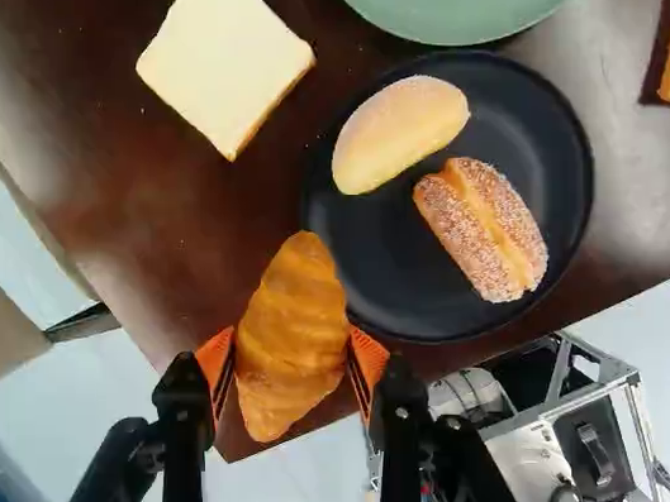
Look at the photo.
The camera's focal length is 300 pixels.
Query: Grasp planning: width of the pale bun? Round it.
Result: roughly 2 inches
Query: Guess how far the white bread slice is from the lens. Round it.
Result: roughly 10 inches
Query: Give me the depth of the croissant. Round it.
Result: roughly 6 inches
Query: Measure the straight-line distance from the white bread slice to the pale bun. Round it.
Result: roughly 6 inches
